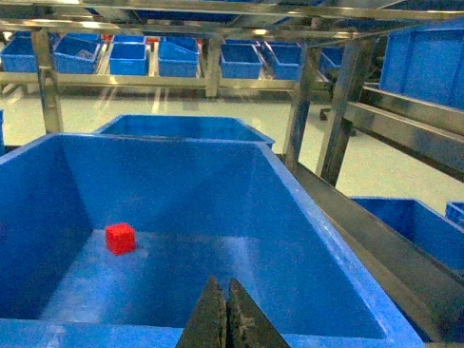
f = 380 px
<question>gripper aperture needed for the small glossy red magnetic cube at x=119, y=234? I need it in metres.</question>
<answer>0.046m</answer>
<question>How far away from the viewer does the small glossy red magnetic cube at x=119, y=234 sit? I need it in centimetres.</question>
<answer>58.4cm</answer>
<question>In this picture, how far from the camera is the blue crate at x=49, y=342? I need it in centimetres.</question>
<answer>17.3cm</answer>
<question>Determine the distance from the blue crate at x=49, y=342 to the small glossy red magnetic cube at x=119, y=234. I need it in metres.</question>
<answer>0.413m</answer>
